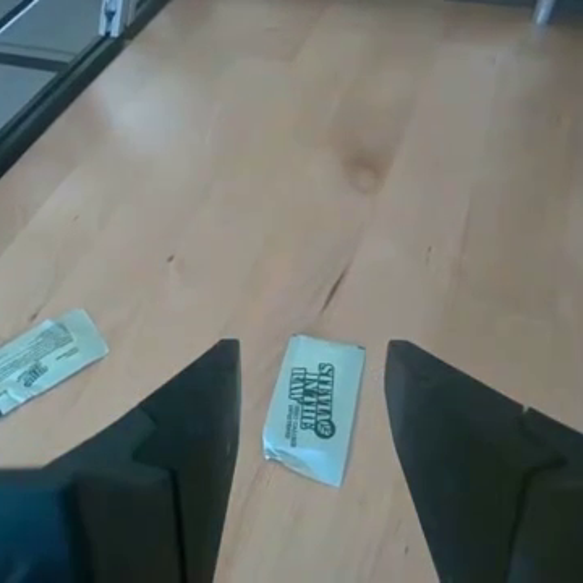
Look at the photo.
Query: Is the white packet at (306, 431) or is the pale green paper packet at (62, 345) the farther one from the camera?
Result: pale green paper packet
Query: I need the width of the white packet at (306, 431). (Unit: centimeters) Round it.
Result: 3
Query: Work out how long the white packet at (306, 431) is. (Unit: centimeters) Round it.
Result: 6
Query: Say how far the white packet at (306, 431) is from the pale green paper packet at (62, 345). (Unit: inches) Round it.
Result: 5
